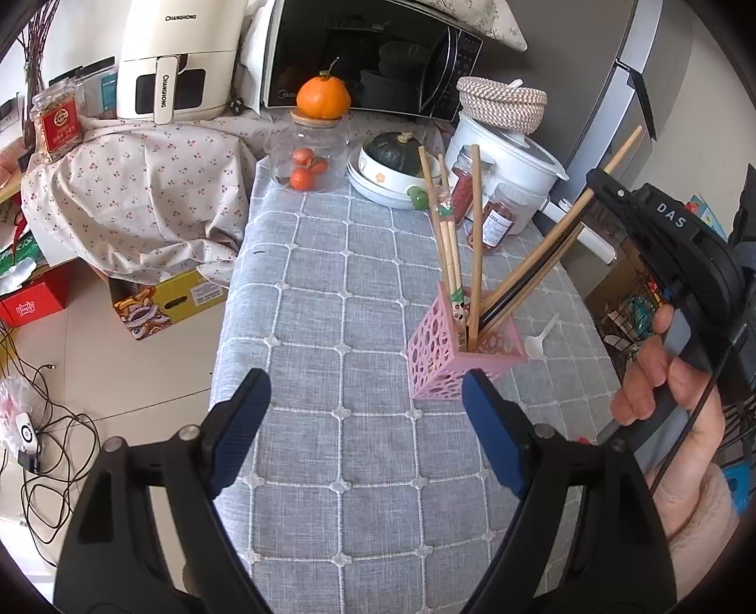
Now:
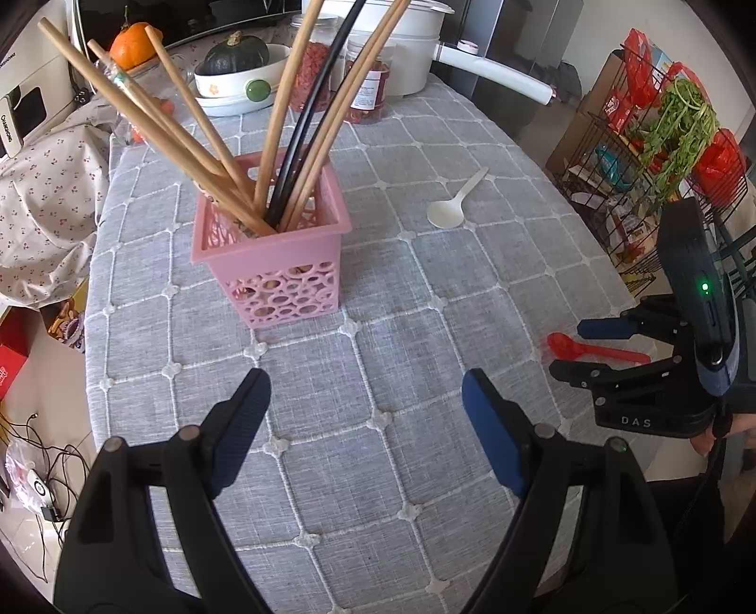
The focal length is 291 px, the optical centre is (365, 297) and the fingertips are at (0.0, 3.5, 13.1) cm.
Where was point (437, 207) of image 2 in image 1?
[529, 341]
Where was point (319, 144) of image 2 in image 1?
[519, 295]
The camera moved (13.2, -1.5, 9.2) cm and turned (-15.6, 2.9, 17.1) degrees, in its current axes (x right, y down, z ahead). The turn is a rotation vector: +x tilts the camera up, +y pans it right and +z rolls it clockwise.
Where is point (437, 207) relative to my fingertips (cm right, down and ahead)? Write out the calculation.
Same point in image 1: (529, 341)
Lens distortion: too large to triangulate
Depth by eye ≈ 27.3 cm
Right of the camera ≈ 7.2 cm
Down from the camera ≈ -8.9 cm
From the fingertips = (right, down, depth) − fingertips = (7.2, -8.9, 27.3) − (0.0, 3.5, 13.1) = (7.2, -12.4, 14.2) cm
If I closed now, would that point be between the fingertips? no
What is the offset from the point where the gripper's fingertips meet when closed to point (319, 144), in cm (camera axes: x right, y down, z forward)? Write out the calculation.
Same point in image 1: (519, 295)
Lens distortion: too large to triangulate
Depth by eye ≈ 13.9 cm
Right of the camera ≈ -2.5 cm
Down from the camera ≈ -8.2 cm
From the fingertips = (right, down, depth) − fingertips = (-2.5, -8.2, 13.9) − (0.0, 3.5, 13.1) = (-2.5, -11.7, 0.8) cm
If I closed now, would that point be between the fingertips? no
